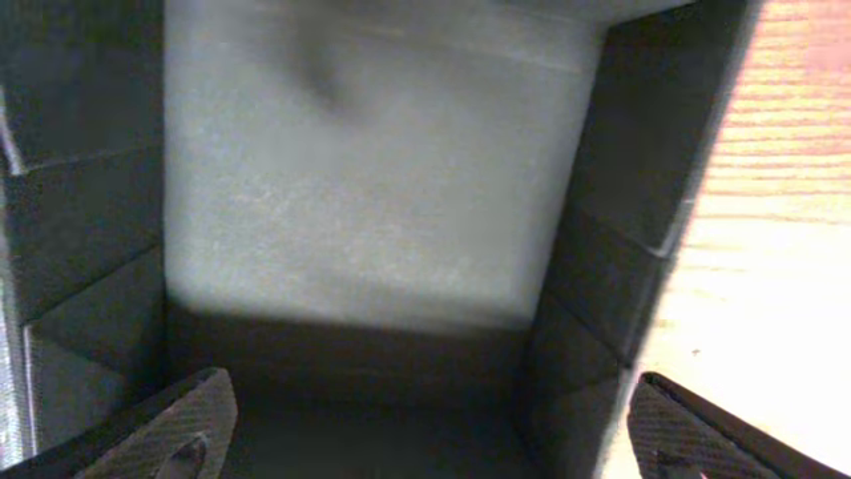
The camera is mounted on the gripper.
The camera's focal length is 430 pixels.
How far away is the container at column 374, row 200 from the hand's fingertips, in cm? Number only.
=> 11.1
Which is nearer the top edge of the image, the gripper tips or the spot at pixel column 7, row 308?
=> the spot at pixel column 7, row 308
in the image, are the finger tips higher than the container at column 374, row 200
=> no
